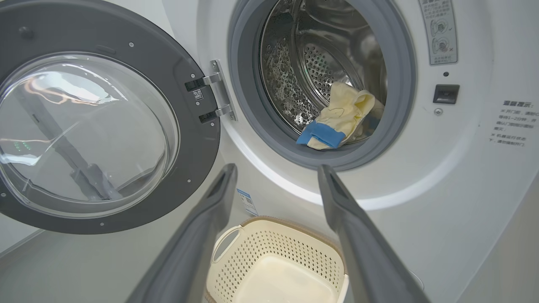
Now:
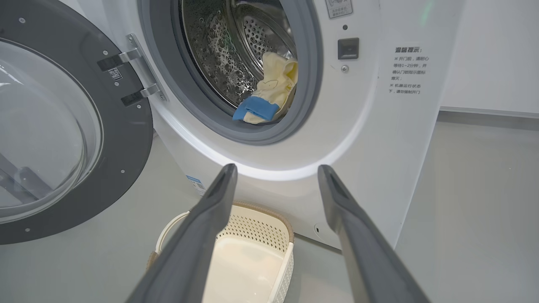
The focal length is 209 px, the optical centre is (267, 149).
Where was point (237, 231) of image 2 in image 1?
[282, 251]
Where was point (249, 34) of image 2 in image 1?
[308, 60]
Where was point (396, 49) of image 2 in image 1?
[505, 102]
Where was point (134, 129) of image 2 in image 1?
[204, 144]
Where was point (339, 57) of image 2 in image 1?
[434, 100]
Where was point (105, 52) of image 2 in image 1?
[192, 75]
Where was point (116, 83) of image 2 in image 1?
[197, 102]
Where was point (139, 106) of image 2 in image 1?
[212, 124]
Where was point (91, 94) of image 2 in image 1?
[175, 111]
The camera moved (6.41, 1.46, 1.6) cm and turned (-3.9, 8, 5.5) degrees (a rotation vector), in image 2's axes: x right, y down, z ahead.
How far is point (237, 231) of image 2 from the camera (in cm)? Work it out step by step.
In image 1: (282, 251)
Lens distortion: small
With the camera's turn undone = (282, 251) rotated by (3.9, -8, -5.5) degrees = (262, 233)
Parallax in x = 262 - 237 = 25 px
Pixels from centre = 262 - 267 = -5 px
Depth = (focal length · move right - pixels from centre · move ahead) / parallax = (209 · 6.41 - (-5) · 1.6) / 25 = (1339.69 - (-8)) / 25 = 1347.69 / 25 = 53.9 cm
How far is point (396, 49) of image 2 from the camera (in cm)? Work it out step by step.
In image 1: (505, 102)
Lens distortion: too large to triangulate
Depth ≈ 17.7 cm
